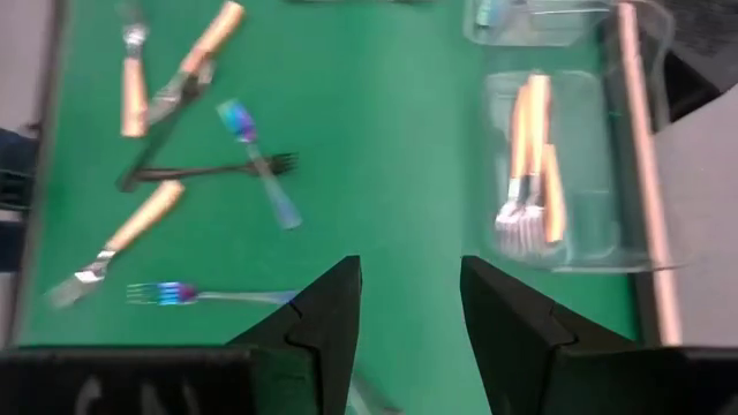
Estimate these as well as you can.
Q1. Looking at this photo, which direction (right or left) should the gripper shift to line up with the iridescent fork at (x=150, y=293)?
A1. left

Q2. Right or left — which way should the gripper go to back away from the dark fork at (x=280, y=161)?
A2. right

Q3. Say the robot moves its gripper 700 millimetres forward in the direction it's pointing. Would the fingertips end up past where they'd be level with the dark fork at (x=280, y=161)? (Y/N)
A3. Y.

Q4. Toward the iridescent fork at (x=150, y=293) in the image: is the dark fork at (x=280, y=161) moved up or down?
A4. down

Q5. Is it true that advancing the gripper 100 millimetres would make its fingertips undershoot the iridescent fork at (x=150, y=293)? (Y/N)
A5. Y.

